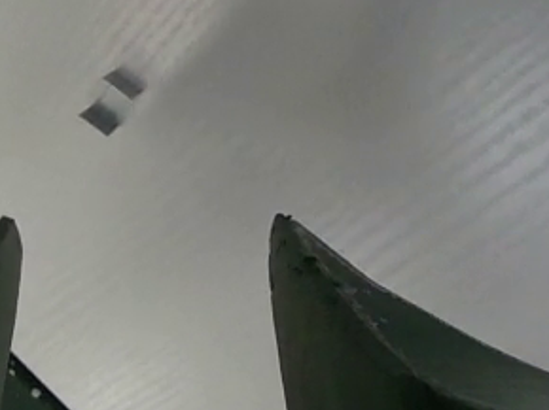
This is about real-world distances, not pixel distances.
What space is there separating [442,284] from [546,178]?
0.04 metres

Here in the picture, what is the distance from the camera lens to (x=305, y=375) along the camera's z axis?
0.393ft

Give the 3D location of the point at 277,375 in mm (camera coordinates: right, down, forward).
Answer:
(0, 47, 213)

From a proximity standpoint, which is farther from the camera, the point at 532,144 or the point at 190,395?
the point at 190,395

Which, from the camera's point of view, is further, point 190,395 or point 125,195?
point 190,395

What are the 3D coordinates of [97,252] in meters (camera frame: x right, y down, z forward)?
(-0.050, 0.013, 0.206)

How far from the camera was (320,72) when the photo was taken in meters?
0.18

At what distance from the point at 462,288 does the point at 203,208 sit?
0.07m

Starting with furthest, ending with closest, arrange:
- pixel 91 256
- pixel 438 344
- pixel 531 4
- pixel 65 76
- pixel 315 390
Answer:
pixel 91 256
pixel 65 76
pixel 531 4
pixel 315 390
pixel 438 344

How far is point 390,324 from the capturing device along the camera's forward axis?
0.10 m

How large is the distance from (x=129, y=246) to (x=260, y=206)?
39mm

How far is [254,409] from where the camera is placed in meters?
0.22

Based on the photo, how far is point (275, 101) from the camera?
0.18 meters

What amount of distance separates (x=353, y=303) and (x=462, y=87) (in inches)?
3.47

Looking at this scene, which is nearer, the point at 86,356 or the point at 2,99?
the point at 2,99

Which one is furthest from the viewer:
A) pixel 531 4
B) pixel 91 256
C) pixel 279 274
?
pixel 91 256

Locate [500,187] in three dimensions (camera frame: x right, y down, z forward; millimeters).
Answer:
(52, -4, 183)

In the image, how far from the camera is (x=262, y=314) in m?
0.21

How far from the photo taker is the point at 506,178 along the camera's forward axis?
0.18m

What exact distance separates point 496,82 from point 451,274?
0.163 feet

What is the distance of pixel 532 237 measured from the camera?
7.37 inches

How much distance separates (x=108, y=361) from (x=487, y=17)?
140 millimetres

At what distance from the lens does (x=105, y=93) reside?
0.19 m
